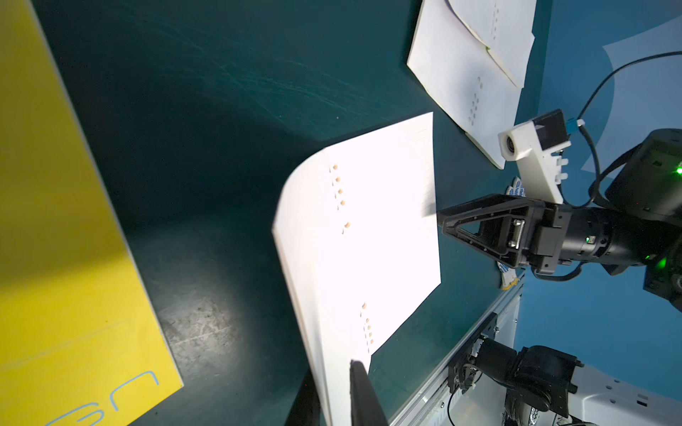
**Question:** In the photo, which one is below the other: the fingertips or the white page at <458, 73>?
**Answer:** The fingertips

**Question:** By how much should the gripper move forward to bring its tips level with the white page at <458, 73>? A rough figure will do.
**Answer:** About 10 in

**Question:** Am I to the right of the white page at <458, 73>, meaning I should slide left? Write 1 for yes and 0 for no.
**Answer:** 0

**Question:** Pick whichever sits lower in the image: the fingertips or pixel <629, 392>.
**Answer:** Pixel <629, 392>

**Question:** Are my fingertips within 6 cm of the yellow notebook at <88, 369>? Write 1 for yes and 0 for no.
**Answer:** 0

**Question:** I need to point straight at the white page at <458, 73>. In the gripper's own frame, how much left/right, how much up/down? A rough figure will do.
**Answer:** Right: 6 in / up: 4 in

